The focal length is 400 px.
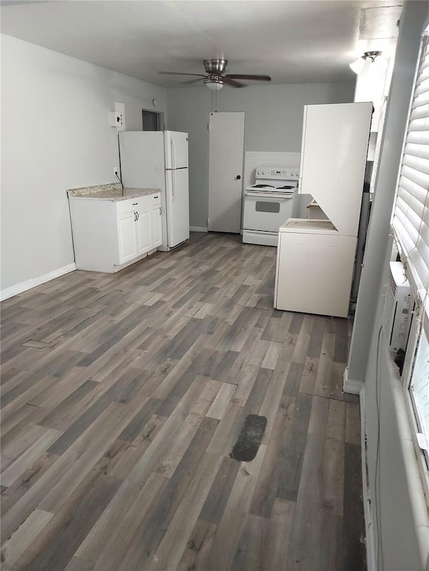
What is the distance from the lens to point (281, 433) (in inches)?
86.8

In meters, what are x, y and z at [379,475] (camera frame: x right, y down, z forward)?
(0.63, 0.72, 1.52)

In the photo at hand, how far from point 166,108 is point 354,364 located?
20.0ft

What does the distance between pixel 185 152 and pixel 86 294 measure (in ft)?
9.71

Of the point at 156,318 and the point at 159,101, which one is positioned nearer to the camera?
the point at 156,318

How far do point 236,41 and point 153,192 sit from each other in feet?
7.65

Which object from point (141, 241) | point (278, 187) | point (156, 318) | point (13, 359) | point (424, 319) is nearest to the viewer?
point (424, 319)

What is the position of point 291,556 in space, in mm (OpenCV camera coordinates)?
(297, 1040, 1533)

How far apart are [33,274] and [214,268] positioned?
2.13 meters

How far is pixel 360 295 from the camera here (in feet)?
8.13

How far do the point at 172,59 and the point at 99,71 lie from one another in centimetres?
110

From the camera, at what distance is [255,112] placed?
6.65 metres

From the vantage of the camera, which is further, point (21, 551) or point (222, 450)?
point (222, 450)

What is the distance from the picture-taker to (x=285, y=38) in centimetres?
366

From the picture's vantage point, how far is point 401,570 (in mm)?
1047

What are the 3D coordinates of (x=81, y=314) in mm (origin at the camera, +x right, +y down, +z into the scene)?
(-1239, 275, 3727)

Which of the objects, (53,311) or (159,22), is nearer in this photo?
(159,22)

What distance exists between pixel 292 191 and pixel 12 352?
457 cm

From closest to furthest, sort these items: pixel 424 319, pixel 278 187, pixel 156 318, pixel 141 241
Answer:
pixel 424 319
pixel 156 318
pixel 141 241
pixel 278 187

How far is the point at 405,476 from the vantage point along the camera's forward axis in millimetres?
1063

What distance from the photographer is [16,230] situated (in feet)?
13.3

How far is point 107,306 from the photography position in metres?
3.92

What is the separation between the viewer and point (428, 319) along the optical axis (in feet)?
3.46
